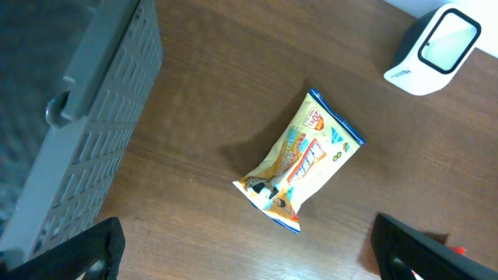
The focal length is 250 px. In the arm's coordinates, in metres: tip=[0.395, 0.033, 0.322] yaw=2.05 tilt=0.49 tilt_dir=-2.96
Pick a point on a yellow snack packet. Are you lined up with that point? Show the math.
Yellow snack packet: pixel (319, 142)
Where the gripper would land: (218, 162)
Gap right in the image ≈ 0.163 m
Gap up in the image ≈ 0.036 m
Image right, in the arm's axes = (cos(yaw), sin(yaw)) = (cos(2.05), sin(2.05)) = (-0.461, 0.887)
Image up, in the arm's axes = (-sin(yaw), cos(yaw)) = (-0.887, -0.461)
Move = gap right × image right + gap up × image up = 0.163 × (-0.461, 0.887) + 0.036 × (-0.887, -0.461) = (-0.107, 0.128) m
New position = tip + move = (0.395, 0.033) + (-0.107, 0.128) = (0.288, 0.161) m
Distance to move = √((-0.107)² + 0.128²) = 0.167 m
Lined up (within 0.02 m)? 0.167 ≥ 0.02, so no
